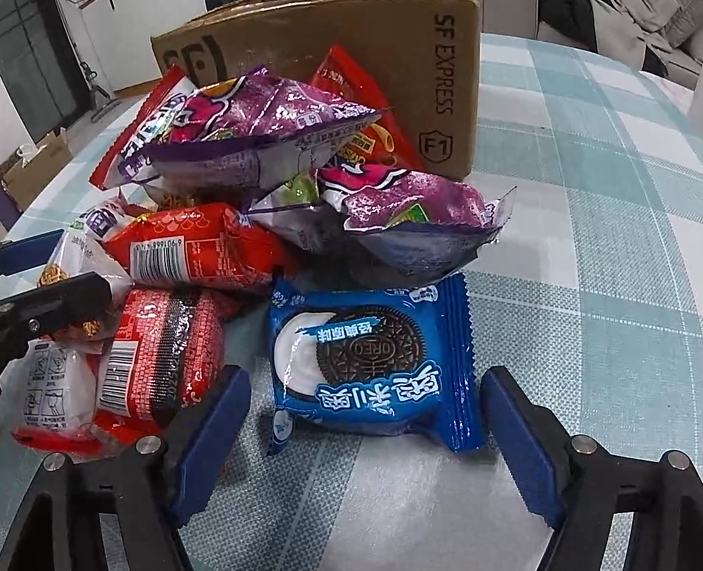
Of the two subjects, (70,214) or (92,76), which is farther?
(92,76)

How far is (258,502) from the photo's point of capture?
10.9 cm

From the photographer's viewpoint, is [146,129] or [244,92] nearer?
[244,92]

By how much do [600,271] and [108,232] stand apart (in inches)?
9.15

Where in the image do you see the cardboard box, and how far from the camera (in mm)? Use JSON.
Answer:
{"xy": [347, 31], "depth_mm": 146}

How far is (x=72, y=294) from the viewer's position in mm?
108

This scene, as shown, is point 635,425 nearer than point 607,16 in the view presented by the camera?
Yes

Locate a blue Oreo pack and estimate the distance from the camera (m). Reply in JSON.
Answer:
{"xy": [371, 361], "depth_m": 0.110}

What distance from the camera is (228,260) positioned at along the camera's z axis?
0.123 m

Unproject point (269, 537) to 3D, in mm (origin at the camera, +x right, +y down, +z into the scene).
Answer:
(-29, 87, 101)

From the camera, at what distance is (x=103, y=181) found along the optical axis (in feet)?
0.522

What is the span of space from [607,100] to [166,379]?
407mm

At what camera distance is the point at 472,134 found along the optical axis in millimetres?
174

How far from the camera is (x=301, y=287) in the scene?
0.156 m

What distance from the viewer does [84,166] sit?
0.322 meters

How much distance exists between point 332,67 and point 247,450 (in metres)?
0.161

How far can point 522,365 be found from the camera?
0.418 ft

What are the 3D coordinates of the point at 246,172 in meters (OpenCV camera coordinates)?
(-0.038, -0.040, 0.121)

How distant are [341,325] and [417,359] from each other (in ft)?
0.088
